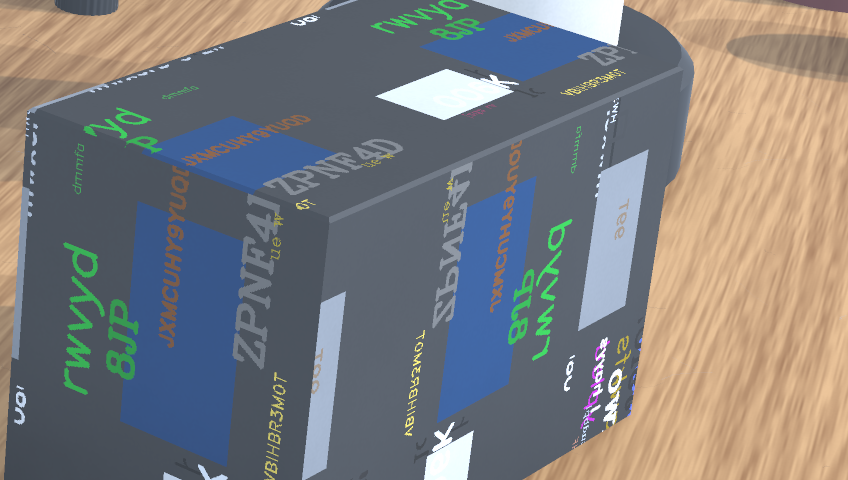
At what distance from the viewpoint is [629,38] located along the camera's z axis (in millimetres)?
797

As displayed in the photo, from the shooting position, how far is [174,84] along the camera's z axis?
58.3cm

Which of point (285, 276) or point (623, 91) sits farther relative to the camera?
point (623, 91)

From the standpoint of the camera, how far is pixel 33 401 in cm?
58.3

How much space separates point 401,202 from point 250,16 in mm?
349

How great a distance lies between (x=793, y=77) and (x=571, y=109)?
0.308 metres

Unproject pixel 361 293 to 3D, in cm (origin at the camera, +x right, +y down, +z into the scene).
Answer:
(-1.2, 1.0, 54.5)

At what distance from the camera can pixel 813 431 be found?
2.181 feet

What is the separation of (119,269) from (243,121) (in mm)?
37

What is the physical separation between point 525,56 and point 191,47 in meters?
0.250

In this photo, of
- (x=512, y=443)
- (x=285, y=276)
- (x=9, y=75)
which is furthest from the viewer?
(x=9, y=75)

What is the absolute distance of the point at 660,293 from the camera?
72.8cm

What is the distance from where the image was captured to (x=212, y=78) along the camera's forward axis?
0.589 m

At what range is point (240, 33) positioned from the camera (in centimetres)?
87.2

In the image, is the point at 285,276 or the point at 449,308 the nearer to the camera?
the point at 285,276

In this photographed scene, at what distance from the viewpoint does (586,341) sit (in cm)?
63.0

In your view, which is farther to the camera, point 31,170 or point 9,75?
point 9,75

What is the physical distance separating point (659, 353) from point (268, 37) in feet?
0.449

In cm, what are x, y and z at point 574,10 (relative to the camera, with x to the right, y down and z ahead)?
(3.9, -5.9, 76.3)

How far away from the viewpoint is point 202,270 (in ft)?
1.799

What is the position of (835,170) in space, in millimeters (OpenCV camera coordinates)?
(114, -19, 822)

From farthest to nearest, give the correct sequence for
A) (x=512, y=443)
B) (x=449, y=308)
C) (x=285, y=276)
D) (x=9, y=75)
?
(x=9, y=75) → (x=512, y=443) → (x=449, y=308) → (x=285, y=276)

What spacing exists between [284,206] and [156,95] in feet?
0.182
